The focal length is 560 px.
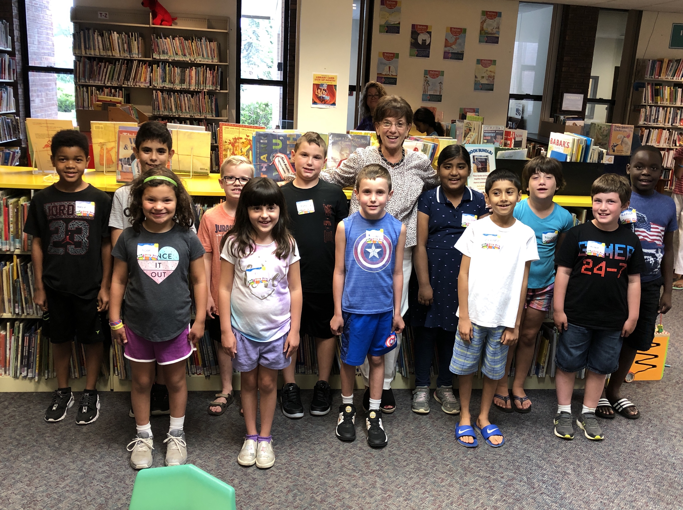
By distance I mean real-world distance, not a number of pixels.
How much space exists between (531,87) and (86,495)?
9.37m

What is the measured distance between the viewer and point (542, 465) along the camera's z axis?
2.47m

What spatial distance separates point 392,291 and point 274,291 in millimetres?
576

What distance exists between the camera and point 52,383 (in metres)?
2.89

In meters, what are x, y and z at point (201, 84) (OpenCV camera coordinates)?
(-1.81, -2.20, 7.26)

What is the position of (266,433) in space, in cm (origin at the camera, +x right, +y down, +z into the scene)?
(-32, 77, 242)

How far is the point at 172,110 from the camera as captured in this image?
23.9 ft

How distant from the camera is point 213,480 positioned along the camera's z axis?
4.24ft

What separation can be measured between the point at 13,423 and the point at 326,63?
3.09 m

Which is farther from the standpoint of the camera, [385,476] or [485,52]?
[485,52]

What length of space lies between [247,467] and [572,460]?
144cm

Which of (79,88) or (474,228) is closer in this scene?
(474,228)

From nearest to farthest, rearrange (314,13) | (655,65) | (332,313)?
(332,313) < (314,13) < (655,65)

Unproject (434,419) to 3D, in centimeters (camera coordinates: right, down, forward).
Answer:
(47, 83, 283)

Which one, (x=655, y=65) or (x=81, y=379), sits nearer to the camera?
(x=81, y=379)

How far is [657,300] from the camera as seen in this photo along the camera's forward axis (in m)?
2.80

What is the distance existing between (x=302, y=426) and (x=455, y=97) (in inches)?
256

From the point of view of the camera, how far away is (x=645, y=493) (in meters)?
2.31

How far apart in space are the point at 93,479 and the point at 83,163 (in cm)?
133

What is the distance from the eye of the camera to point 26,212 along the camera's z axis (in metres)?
2.71

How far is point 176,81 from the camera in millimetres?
7180

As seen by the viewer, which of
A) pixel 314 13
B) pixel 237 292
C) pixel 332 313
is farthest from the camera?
pixel 314 13

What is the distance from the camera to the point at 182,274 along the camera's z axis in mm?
2270
